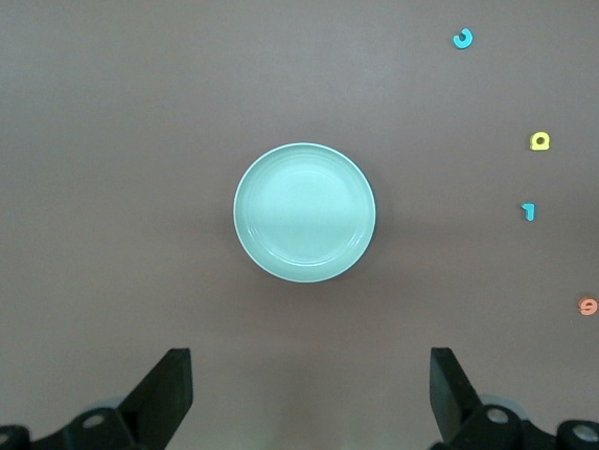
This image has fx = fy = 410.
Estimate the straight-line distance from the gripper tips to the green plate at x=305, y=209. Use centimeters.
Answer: It's 42.4 cm.
